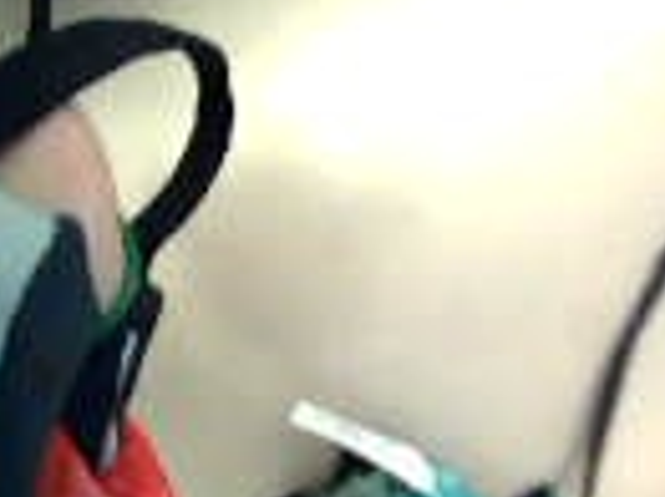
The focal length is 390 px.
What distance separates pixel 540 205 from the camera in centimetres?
11.7

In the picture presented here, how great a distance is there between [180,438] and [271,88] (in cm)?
13.6

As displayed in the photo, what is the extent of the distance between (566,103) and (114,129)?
16.5 cm

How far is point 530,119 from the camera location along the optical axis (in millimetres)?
116

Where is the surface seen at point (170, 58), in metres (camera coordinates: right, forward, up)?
(-0.062, 0.129, 0.066)

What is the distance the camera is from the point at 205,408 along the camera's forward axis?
0.144 m

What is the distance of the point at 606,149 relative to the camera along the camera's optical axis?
111 millimetres

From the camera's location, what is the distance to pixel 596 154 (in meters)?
0.112

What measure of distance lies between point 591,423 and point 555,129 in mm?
118

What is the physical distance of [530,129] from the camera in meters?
0.116

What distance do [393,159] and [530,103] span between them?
0.052 m

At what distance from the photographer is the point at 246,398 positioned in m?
0.140

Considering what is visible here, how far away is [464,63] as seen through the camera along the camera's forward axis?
0.387ft

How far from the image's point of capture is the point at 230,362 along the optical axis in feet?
0.462

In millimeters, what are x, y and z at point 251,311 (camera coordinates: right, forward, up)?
(-29, 138, -22)

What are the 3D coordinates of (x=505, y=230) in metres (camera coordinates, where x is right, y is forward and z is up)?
(0.057, 0.120, 0.006)

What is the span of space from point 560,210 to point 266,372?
0.120m

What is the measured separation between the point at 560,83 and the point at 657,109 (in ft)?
0.142
